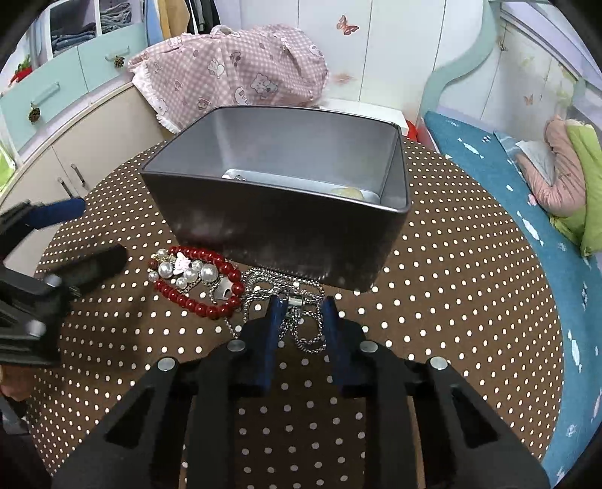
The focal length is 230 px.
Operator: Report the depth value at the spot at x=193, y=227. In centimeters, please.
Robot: 13.4 cm.
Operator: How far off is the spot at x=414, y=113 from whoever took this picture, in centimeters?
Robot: 113.2 cm.
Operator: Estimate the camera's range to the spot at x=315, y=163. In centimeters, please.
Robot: 18.1 cm.
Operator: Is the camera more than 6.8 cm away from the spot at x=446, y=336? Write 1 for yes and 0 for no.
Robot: 1
